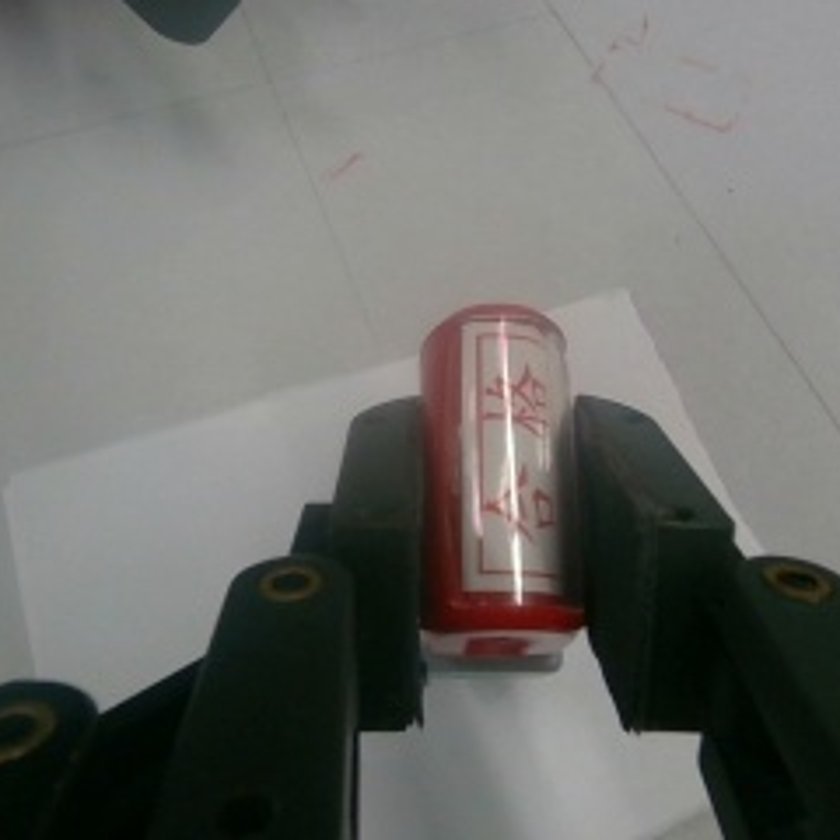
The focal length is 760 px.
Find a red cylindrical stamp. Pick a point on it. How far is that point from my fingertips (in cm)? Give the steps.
Where the fingertips would meet: pixel (489, 463), depth ≈ 11.2 cm
Red cylindrical stamp: pixel (498, 610), depth ≈ 8.5 cm
Ahead = object depth − fingertip depth = 8.5 − 11.2 = -2.7 cm
Right of the fingertips ≈ -0.1 cm
Down from the fingertips ≈ 1.5 cm
Total distance = √(ahead² + right² + down²) = √((-2.7)² + (-0.1)² + 1.5²) = 3.1 cm
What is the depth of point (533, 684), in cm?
14.6
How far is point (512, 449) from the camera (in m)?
0.09
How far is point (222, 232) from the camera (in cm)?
19.7
